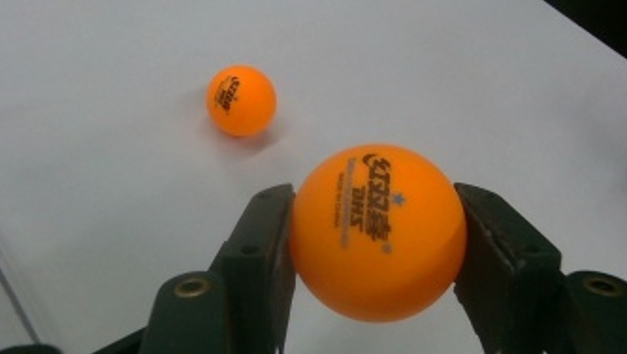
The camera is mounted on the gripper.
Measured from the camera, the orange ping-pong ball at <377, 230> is 2.7 in away.
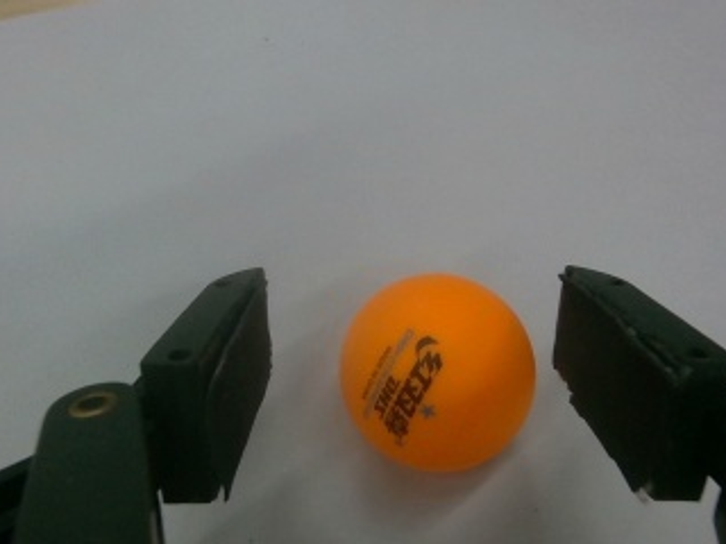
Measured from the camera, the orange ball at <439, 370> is 3.3 in away.
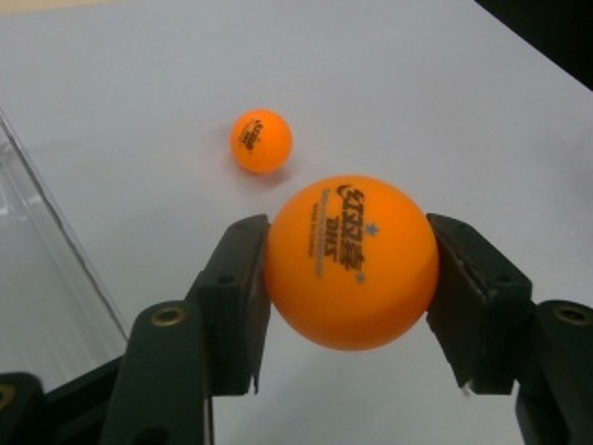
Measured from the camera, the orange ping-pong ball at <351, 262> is 2.6 in away.
